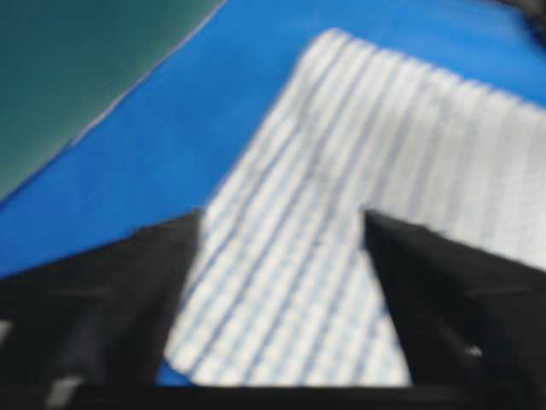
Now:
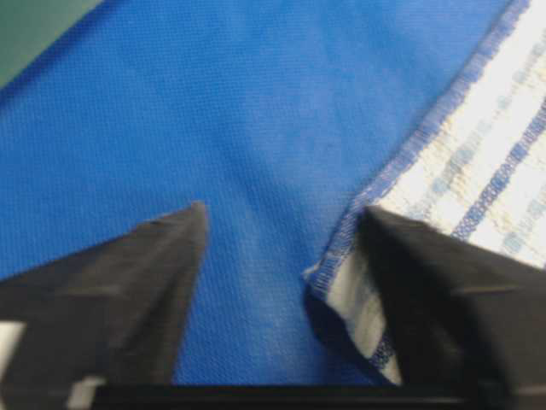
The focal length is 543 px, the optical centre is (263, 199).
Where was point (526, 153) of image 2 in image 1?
[226, 244]
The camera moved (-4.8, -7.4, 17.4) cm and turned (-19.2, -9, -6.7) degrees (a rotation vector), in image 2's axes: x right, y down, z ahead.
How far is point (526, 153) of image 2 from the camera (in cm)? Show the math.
Same point in image 1: (226, 244)
Lens distortion: small
Without the rotation = (226, 244) rotated by (19.2, 9, 6.7) degrees = (318, 59)
Shift in x = 318 - 526 = -208 px
Pixels from centre = 318 - 263 = 55 px
Depth = (focal length · move right - pixels from centre · move ahead) / shift = (543 · (-4.8) - 55 · 17.4) / (-208) = (-2606.4 - 957) / (-208) = -3563.4 / (-208) = 17.1 cm
